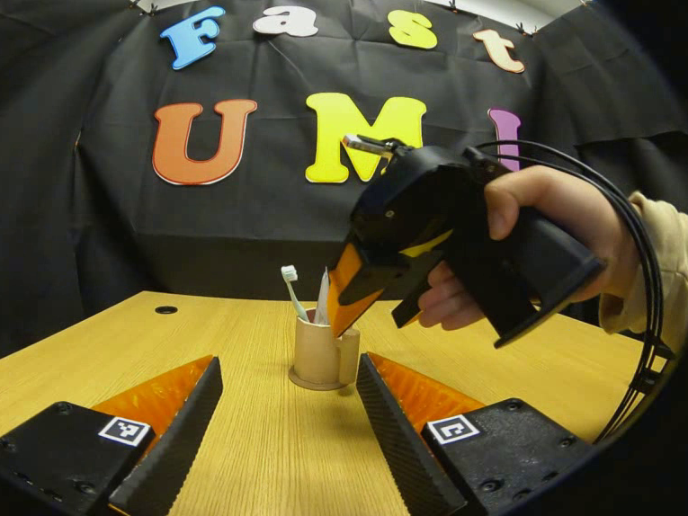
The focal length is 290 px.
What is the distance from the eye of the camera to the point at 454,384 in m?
0.346

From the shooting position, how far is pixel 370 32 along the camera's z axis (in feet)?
2.250

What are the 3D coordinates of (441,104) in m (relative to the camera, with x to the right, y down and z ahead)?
(0.325, -0.521, 0.738)

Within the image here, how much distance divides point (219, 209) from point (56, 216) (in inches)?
17.29

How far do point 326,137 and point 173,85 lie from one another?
497 mm

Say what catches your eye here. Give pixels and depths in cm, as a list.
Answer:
- bench (80, 361): 24.0 cm
- round coaster (306, 384): 32.5 cm

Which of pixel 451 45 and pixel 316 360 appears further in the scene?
pixel 451 45

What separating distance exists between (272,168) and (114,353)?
58.2cm

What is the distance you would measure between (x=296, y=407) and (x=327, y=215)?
522 mm

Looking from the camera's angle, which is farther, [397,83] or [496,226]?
[397,83]

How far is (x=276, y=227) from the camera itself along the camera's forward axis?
675 mm

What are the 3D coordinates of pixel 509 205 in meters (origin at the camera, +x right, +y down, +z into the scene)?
(0.097, -0.032, 0.145)

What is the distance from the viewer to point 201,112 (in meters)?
0.611

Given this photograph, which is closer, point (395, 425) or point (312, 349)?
point (395, 425)

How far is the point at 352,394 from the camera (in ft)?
1.036

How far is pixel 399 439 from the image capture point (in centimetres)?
8.3

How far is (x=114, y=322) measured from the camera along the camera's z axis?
1.306ft

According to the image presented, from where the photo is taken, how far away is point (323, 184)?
0.695 m
